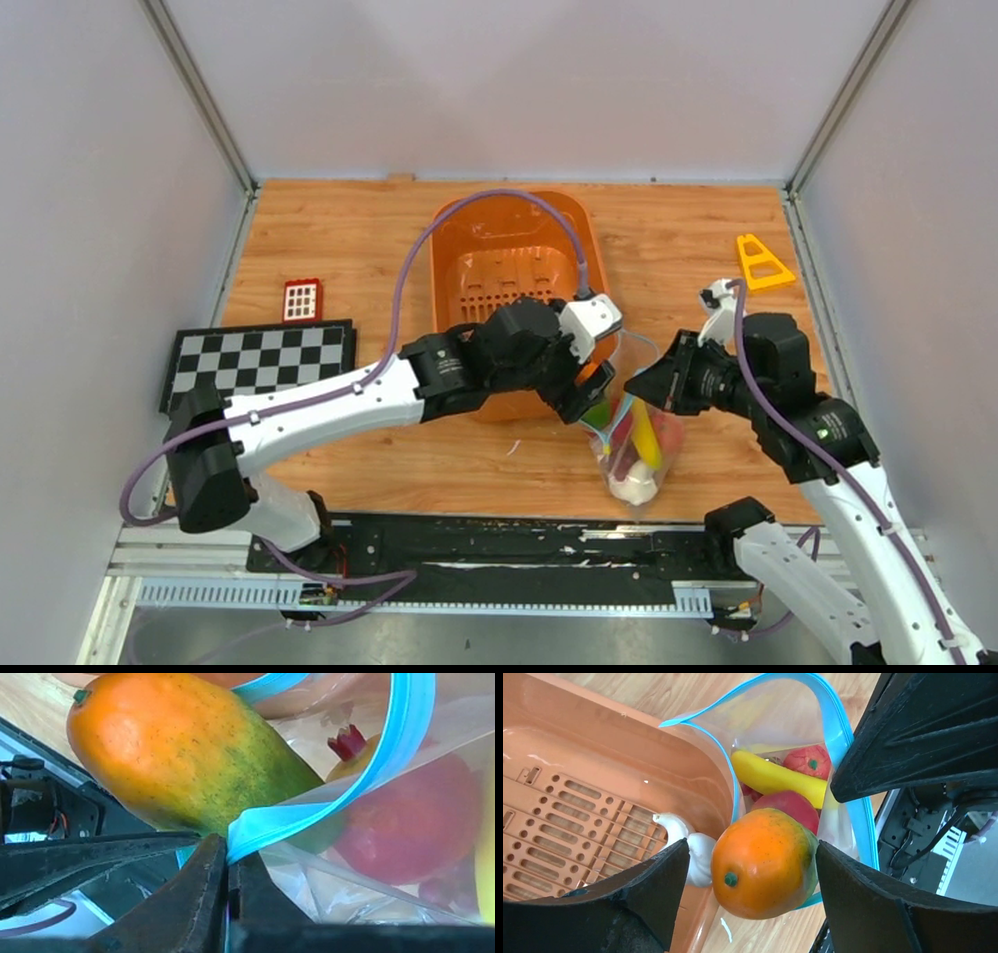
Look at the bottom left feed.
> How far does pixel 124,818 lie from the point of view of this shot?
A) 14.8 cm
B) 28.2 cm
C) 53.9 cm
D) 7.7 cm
C
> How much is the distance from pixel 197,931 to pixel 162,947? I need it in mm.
10 mm.
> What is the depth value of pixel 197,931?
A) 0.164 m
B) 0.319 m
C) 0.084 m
C
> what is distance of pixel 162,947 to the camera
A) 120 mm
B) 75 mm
B
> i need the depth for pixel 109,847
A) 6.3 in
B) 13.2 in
A
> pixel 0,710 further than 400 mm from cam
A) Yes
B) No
A
